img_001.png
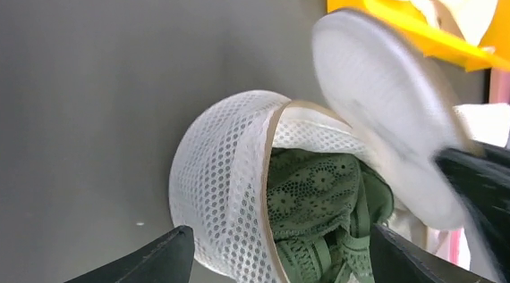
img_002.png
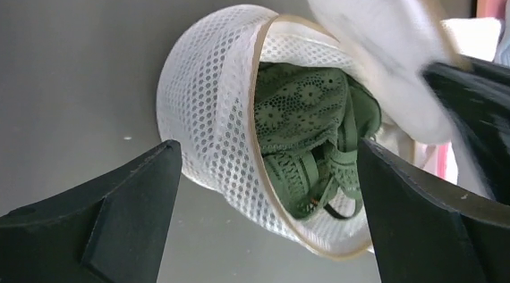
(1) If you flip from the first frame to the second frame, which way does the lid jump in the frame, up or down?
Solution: up
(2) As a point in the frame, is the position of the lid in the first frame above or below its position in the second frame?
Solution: below
